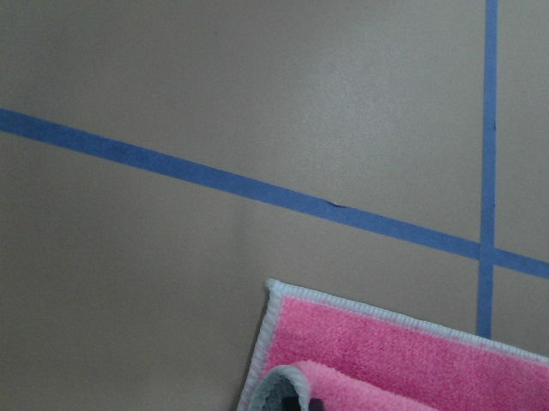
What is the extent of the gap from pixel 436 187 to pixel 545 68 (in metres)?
0.138

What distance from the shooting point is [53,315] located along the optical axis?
0.162 meters

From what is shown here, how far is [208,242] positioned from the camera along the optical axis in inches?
7.31

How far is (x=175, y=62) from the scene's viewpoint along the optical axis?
200 millimetres

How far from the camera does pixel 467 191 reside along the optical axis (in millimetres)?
235

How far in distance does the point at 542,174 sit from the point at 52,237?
0.282 metres

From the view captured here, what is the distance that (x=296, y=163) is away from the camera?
20.7cm

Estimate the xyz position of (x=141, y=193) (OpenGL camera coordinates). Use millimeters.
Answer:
(-61, 6, -182)

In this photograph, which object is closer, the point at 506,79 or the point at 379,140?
the point at 379,140

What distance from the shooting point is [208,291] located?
0.181 metres

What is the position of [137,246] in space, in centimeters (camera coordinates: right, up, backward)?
(-6.1, -1.7, -17.7)

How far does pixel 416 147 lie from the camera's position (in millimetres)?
231

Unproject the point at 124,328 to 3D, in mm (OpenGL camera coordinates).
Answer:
(-63, -51, -168)

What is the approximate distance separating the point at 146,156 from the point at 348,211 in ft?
0.344

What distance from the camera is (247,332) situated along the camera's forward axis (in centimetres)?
18.2

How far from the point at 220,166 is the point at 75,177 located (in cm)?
6.5

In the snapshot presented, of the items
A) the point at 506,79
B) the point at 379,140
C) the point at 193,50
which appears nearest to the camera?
the point at 193,50

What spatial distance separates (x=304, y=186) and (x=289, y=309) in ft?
0.205

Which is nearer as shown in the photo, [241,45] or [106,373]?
[106,373]

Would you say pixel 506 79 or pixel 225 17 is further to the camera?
pixel 506 79

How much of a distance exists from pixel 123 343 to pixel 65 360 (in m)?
0.022

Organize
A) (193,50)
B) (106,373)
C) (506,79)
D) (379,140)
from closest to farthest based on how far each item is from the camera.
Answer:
(106,373) → (193,50) → (379,140) → (506,79)

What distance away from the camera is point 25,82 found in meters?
0.178
